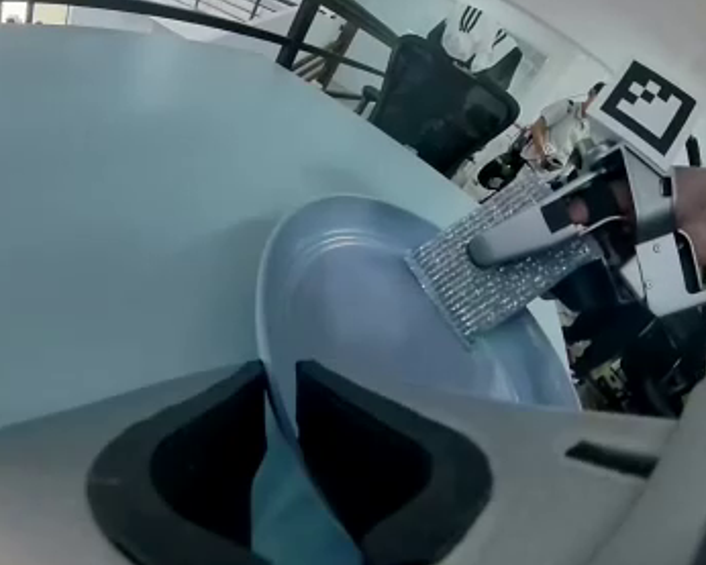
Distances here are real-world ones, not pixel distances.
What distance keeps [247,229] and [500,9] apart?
4.854m

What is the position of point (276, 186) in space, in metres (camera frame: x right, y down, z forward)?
(-0.068, -0.087, 0.265)

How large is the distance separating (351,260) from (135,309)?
5.47 inches

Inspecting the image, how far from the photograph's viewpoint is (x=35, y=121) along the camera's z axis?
5.31 inches

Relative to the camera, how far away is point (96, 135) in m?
0.169

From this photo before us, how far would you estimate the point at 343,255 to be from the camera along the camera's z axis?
0.212 m

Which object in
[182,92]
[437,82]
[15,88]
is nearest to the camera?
[15,88]

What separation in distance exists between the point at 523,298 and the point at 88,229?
296 mm

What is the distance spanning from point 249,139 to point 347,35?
13.904 feet

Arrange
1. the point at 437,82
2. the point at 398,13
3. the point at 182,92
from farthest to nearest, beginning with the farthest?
1. the point at 398,13
2. the point at 437,82
3. the point at 182,92

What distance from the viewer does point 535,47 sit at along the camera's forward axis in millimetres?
3402

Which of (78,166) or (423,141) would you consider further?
(423,141)

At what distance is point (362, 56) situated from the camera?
3978 mm

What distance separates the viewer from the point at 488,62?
838 mm

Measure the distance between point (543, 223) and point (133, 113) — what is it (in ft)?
1.158

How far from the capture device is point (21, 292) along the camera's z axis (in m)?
0.092

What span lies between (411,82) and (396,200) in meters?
0.898

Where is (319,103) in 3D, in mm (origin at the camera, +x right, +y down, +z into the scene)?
(-53, -346, 531)

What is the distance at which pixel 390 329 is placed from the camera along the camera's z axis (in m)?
0.200

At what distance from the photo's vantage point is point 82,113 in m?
0.171

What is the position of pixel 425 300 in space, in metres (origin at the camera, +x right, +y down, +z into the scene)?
(0.056, 0.015, 0.247)

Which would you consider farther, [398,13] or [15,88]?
[398,13]

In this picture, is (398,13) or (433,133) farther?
(398,13)
